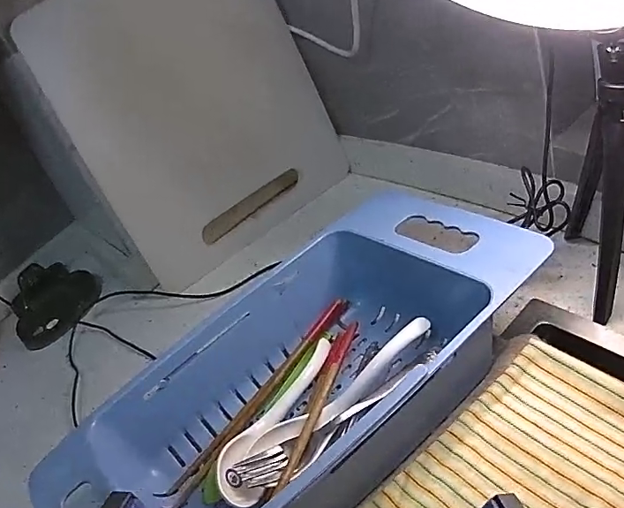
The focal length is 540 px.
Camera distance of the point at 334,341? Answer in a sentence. The camera sees the point at 334,341 at a depth of 450 millimeters.
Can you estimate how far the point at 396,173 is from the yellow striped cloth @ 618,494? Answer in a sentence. The Euclidean distance from the yellow striped cloth @ 618,494 to the point at 396,173 measures 459 millimeters.
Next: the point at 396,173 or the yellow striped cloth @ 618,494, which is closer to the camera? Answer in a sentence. Of the point at 396,173 and the yellow striped cloth @ 618,494, the one in front from the camera's view is the yellow striped cloth @ 618,494.
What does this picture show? A blue draining basket holding spoons, forks and chopsticks sits on a pale counter, with a white board leaning behind it and a striped cloth beside it.
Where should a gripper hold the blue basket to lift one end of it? By the cut-out end handle
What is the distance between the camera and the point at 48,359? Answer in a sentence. The point at 48,359 appears at a camera distance of 602 millimeters.
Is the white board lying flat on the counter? No, it is propped up
